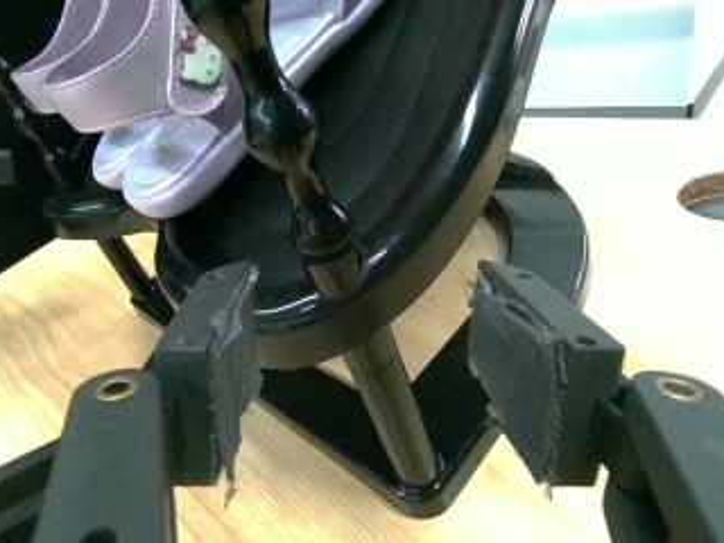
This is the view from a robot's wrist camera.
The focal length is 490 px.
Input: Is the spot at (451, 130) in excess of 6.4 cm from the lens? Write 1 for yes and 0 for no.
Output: 1
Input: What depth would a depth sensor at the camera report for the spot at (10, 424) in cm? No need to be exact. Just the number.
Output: 29
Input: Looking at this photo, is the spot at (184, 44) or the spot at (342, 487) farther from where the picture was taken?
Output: spot at (342, 487)
